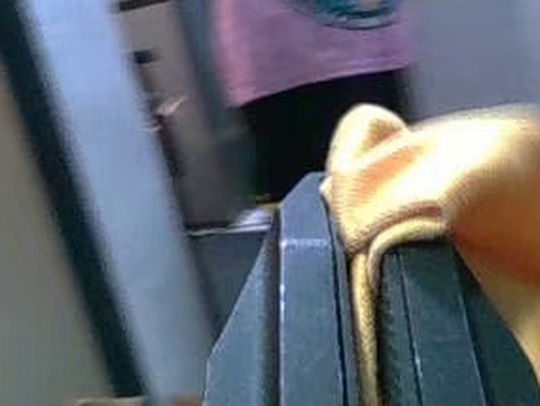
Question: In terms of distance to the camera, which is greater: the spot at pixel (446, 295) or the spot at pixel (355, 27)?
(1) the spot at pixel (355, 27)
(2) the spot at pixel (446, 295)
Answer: (1) the spot at pixel (355, 27)

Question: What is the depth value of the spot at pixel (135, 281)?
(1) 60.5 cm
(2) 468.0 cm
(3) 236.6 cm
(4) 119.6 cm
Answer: (4) 119.6 cm

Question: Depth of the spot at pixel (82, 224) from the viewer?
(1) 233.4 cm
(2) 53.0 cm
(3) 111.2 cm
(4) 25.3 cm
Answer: (3) 111.2 cm

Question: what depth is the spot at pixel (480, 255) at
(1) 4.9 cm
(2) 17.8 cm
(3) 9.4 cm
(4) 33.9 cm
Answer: (3) 9.4 cm

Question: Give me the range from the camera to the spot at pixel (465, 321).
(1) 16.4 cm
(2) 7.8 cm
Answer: (2) 7.8 cm

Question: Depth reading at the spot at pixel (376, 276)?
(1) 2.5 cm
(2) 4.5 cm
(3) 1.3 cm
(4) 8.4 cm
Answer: (4) 8.4 cm

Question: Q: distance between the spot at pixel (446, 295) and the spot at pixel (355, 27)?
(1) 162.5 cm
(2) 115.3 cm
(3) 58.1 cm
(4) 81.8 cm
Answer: (2) 115.3 cm

